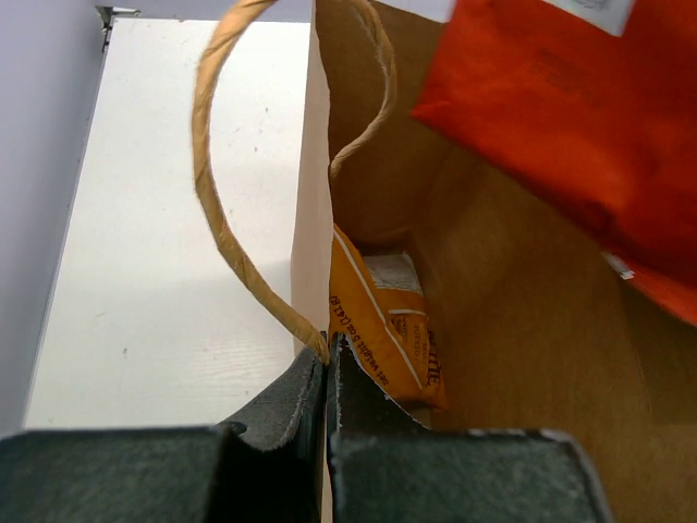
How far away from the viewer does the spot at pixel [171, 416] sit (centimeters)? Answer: 40.0
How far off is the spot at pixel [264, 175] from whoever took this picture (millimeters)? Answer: 505
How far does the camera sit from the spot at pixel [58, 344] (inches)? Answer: 16.4
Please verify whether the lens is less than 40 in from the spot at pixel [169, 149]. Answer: yep
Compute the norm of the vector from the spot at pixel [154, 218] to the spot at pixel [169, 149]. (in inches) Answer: 3.7
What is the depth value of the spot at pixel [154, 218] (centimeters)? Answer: 47.5
